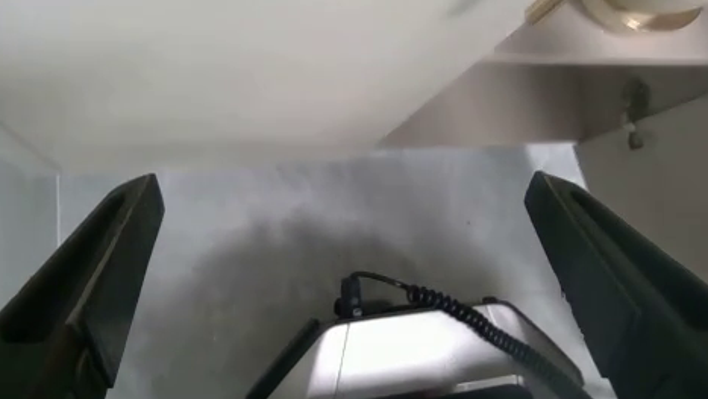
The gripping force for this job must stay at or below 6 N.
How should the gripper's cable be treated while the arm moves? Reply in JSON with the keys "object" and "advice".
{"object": "black cable", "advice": "Leave it some slack and keep it from snagging on nearby edges."}
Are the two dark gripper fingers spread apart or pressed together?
The two dark fingers are spread wide apart.
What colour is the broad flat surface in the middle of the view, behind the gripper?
Grey, with a soft shadow
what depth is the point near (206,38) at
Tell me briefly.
Roughly 271 millimetres.
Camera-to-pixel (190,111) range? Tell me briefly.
Maybe 391 millimetres.
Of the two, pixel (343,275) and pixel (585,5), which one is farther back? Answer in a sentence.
Pixel (343,275) is farther.
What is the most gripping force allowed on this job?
The most gripping force allowed is 6 N.
